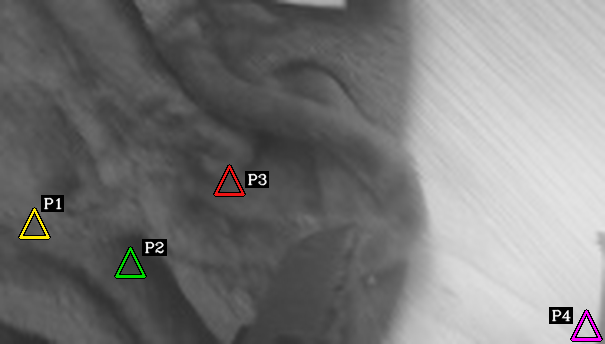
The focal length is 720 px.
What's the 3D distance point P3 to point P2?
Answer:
1.1 inches
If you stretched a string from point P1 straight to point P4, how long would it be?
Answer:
4.5 inches
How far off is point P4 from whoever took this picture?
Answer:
5.6 inches
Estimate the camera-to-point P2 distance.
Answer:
6.0 inches
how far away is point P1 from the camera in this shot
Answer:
5.9 inches
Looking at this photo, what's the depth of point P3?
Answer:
6.5 inches
